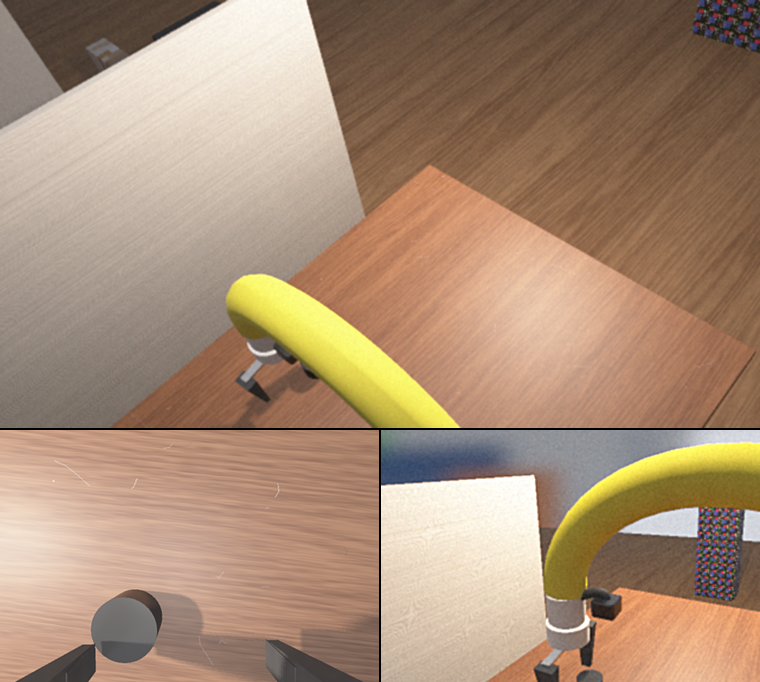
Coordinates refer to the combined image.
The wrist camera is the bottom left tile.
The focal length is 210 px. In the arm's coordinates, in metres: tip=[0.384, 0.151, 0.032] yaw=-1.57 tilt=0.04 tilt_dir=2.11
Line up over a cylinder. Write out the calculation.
Cylinder: pixel (127, 626)
Spot straight below the gripper: (181, 633)
Gap right in the picture ≈ -0.035 m
Gap up in the picture ≈ 0.017 m
Picture right, in the arm's axes = (cos(yaw), sin(yaw)) = (cos(-1.57), sin(-1.57)) = (0.001, -1.000)
Picture up, in the arm's axes = (-sin(yaw), cos(yaw)) = (1.000, 0.001)
Move = gap right × picture right + gap up × picture up = -0.035 × (0.001, -1.000) + 0.017 × (1.000, 0.001) = (0.017, 0.035) m
Goal = tip + move = (0.384, 0.151) + (0.017, 0.035) = (0.401, 0.186) m
Length of the move = √(0.017² + 0.035²) = 0.039 m
Lined up before the move (within 0.02 m)? 0.039 ≥ 0.02, so no
